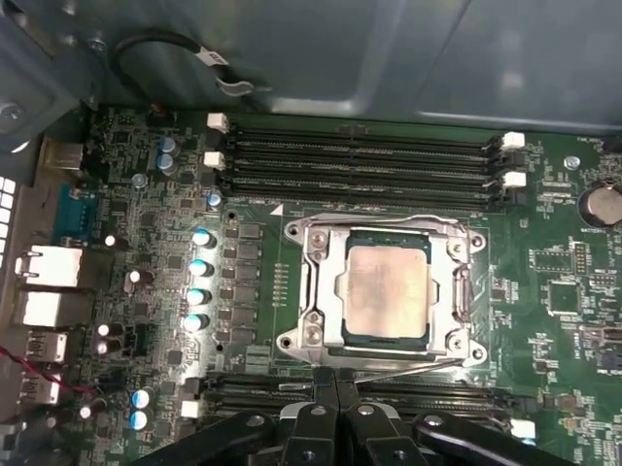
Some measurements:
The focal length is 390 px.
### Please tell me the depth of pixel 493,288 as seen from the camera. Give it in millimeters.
194 mm

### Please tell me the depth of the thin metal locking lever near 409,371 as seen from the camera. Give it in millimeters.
185 mm

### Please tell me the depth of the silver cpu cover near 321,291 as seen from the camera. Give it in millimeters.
187 mm

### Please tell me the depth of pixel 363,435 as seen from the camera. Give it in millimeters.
97 mm

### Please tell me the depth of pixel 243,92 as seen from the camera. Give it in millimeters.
190 mm

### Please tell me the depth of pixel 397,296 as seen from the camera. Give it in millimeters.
185 mm

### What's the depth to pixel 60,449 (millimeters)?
177 mm

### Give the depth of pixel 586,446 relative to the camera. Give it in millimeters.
183 mm

